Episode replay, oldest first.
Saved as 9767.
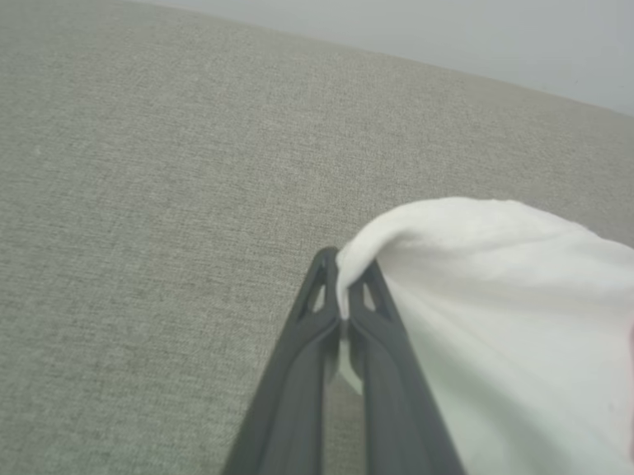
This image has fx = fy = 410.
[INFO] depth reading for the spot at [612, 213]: 9.7 inches
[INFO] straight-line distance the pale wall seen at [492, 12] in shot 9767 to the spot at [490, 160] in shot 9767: 13.7 inches
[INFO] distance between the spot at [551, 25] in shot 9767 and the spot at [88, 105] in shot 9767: 21.6 inches
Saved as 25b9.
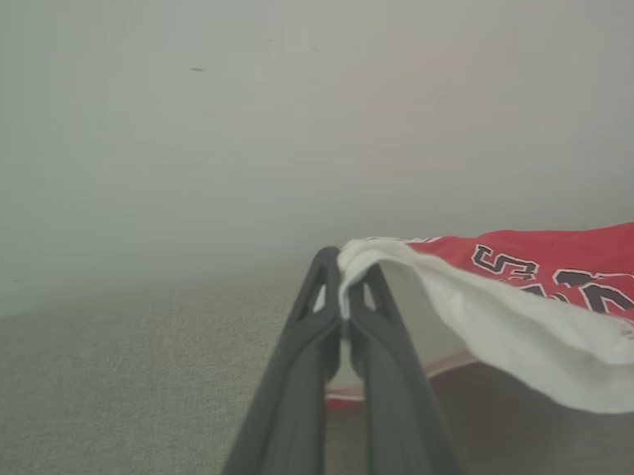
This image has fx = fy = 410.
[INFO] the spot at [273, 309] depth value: 13.0 inches
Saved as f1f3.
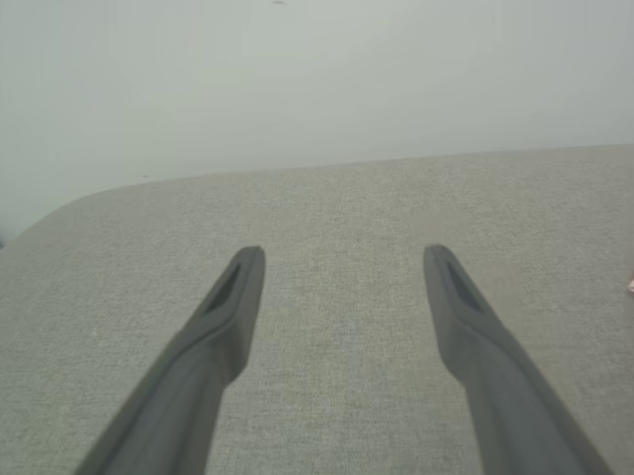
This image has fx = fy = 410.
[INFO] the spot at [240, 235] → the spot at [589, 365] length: 10.3 inches
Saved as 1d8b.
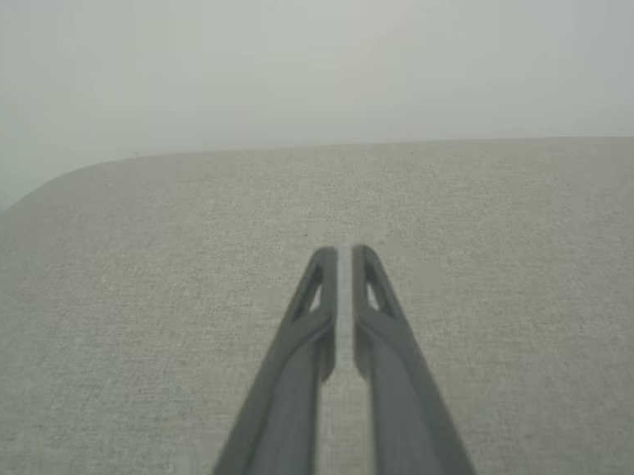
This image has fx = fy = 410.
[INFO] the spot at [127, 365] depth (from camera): 9.3 inches
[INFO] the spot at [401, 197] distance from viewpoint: 13.7 inches
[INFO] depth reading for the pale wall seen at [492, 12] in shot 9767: 19.5 inches
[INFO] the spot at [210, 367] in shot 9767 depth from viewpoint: 6.2 inches
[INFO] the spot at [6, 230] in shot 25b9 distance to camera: 20.7 inches
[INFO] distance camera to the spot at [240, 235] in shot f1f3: 13.5 inches
